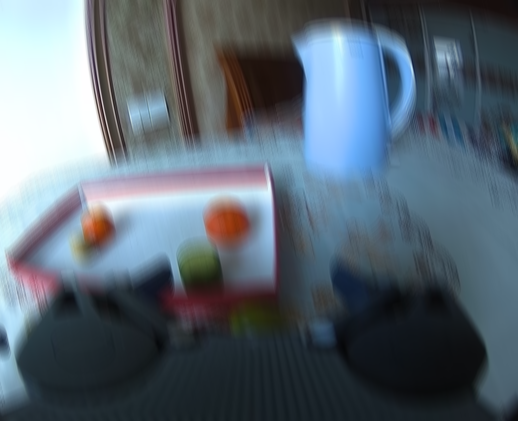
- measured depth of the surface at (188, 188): 0.322 meters
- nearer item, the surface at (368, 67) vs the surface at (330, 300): The surface at (330, 300)
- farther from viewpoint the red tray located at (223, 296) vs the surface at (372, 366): The red tray located at (223, 296)
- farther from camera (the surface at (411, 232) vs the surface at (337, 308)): The surface at (411, 232)
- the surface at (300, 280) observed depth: 0.189 meters
